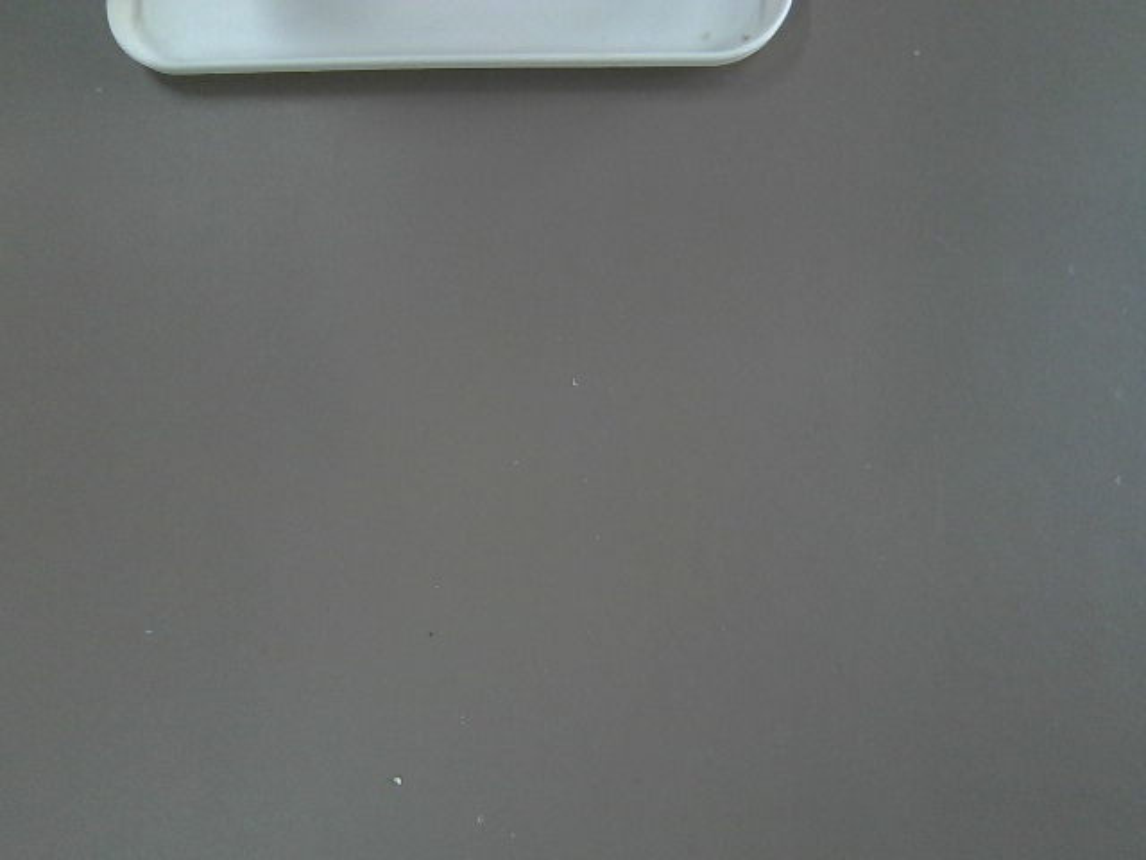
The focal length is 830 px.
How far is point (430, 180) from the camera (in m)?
0.37
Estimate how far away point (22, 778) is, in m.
0.36
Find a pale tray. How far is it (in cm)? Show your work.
Position in the image: (450, 33)
Edges: (113, 37), (772, 37)
Size in pixels = 772 − 113 = 659 px
Actual size ≈ 29.6 cm
Depth = focal length × actual size ÷ size in pixels = 830 × 29.6 ÷ 659 = 37.3 cm
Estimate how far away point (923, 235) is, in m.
0.35
